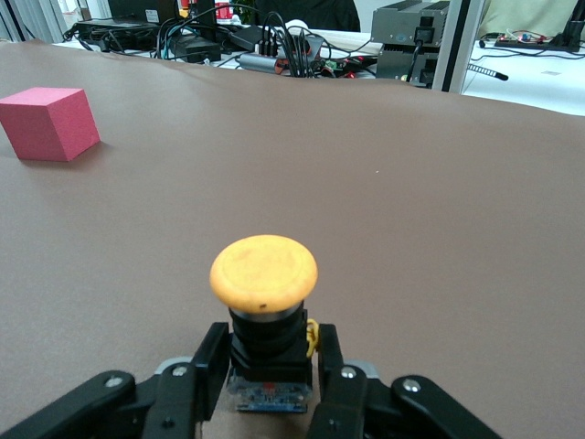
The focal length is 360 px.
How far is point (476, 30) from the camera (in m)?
0.457
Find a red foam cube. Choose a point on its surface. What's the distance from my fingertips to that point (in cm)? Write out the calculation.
Where the fingertips would meet: at (273, 357), depth ≈ 16.4 cm
Red foam cube: at (47, 123), depth ≈ 34.2 cm
Forward = object depth - fingertip depth = 34.2 - 16.4 = 17.8 cm
Right of the fingertips ≈ -23.0 cm
Down from the fingertips ≈ -16.0 cm
Straight-line distance = sqrt(forward^2 + right^2 + down^2) = sqrt(17.8^2 + (-23.0)^2 + (-16.0)^2) = 33.2 cm
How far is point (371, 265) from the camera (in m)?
0.237
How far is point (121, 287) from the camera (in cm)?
22.1
